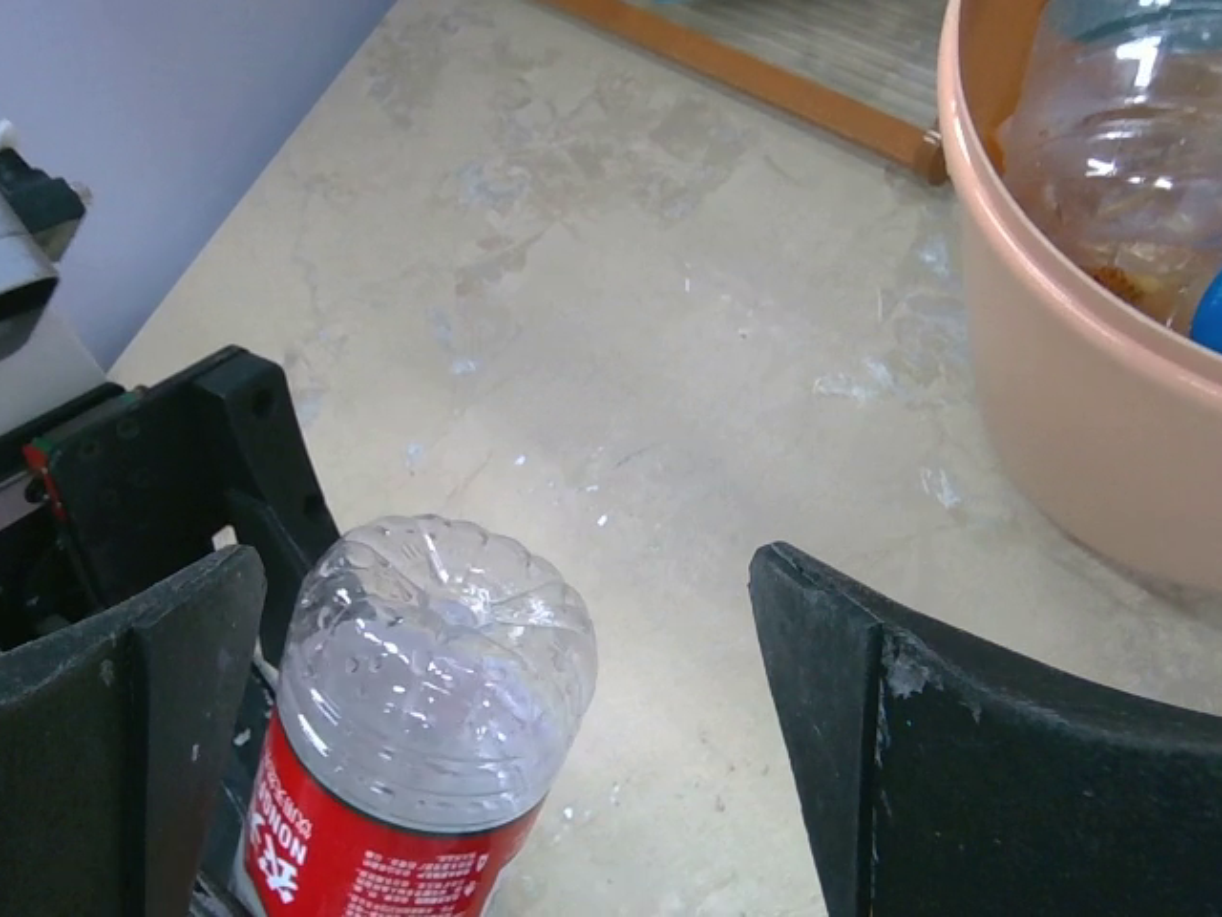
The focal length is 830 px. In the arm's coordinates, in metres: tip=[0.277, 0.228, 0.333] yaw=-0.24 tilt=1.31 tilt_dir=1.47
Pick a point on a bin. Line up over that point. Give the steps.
Bin: pixel (1102, 451)
Spot straight below the gripper: (575, 593)
Error right in the picture ≈ 0.125 m
Error up in the picture ≈ 0.058 m
Picture right, in the arm's axes = (cos(yaw), sin(yaw)) = (cos(-0.24), sin(-0.24)) = (0.971, -0.238)
Picture up, in the arm's axes = (-sin(yaw), cos(yaw)) = (0.238, 0.971)
Move = error right * picture right + error up * picture up = 0.125 * (0.971, -0.238) + 0.058 * (0.238, 0.971) = (0.135, 0.027) m
Goal = tip + move = (0.277, 0.228) + (0.135, 0.027) = (0.412, 0.255) m
Distance to move = sqrt(0.135^2 + 0.027^2) = 0.138 m
Lined up before moving (within 0.02 m)? 0.138 >= 0.02, so no
